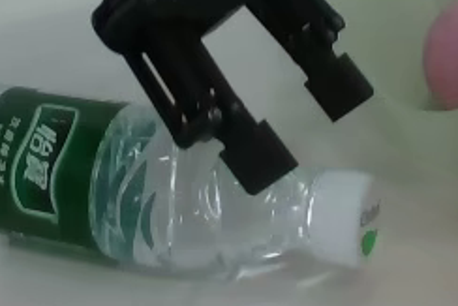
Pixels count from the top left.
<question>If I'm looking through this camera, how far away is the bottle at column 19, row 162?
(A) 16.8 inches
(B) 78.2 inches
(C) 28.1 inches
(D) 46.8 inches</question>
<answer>(A) 16.8 inches</answer>
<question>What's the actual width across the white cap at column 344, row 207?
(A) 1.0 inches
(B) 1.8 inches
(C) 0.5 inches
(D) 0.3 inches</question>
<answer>(A) 1.0 inches</answer>
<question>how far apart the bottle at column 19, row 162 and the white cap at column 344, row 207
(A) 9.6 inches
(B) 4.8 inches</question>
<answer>(B) 4.8 inches</answer>
